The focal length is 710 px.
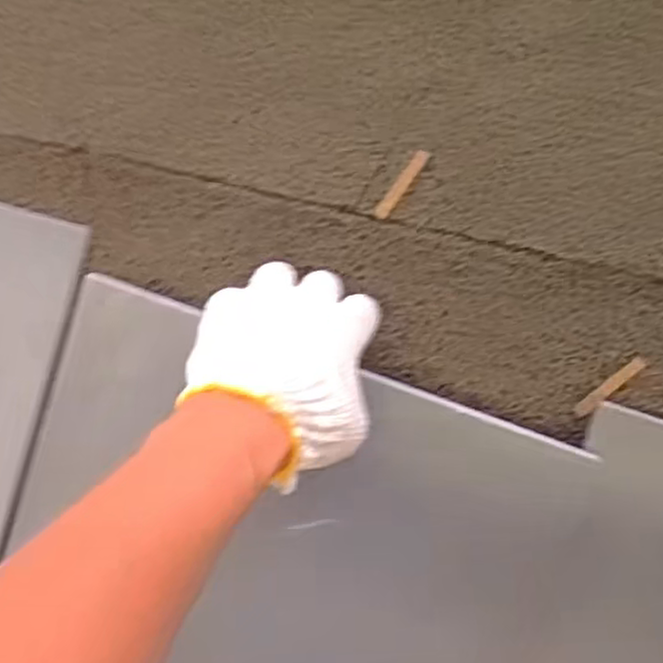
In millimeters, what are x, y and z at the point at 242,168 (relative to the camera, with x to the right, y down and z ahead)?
(-57, -104, 451)

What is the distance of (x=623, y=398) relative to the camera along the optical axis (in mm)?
434

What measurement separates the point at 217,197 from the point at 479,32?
0.196m

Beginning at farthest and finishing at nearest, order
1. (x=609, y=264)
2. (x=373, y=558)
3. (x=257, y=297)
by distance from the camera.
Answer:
(x=373, y=558) → (x=609, y=264) → (x=257, y=297)

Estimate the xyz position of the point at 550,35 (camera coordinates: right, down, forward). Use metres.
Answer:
(0.138, -0.186, 0.444)

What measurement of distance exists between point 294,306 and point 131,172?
0.160 metres

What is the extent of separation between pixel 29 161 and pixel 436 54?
27.2 centimetres

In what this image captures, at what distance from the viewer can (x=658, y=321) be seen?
0.430m

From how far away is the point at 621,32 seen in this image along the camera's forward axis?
0.439m

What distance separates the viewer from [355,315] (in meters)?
0.381

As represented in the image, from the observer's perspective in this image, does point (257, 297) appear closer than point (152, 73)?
Yes

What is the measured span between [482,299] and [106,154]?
25.7 cm

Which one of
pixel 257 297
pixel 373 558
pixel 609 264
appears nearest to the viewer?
pixel 257 297

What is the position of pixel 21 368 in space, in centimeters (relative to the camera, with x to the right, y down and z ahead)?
(-20.4, 2.5, 46.4)

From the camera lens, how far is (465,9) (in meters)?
0.447

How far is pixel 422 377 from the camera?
43.9cm

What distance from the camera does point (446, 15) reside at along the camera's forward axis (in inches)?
17.62

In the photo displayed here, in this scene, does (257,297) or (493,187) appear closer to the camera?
(257,297)

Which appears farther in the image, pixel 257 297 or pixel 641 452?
pixel 641 452

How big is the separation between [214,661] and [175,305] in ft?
1.031

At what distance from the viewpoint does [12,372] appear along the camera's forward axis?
0.467m

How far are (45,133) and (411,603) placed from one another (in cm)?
43.0

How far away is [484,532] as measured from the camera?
53.4 cm
